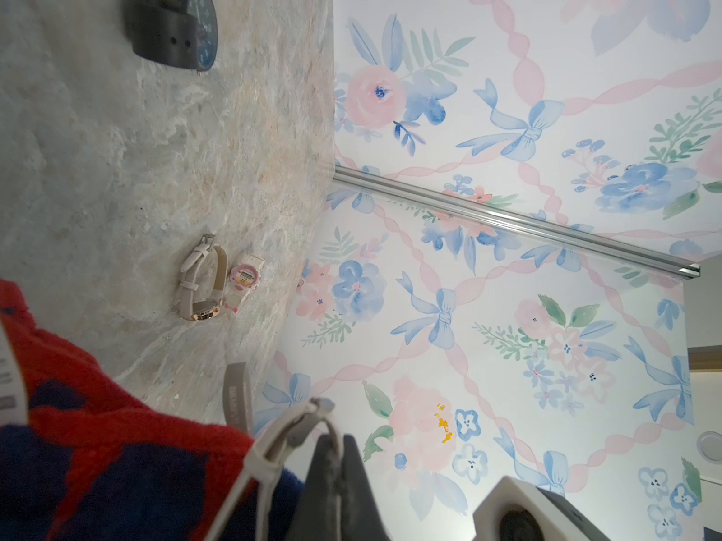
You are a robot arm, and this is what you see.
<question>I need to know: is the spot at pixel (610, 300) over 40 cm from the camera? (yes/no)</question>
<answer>yes</answer>
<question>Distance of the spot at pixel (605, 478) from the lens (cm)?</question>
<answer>approx. 66.2 cm</answer>
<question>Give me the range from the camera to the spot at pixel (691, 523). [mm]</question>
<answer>approx. 640 mm</answer>
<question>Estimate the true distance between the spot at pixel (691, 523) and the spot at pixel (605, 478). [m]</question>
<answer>approx. 0.158 m</answer>
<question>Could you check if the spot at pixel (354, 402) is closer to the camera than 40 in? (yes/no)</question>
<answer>yes</answer>
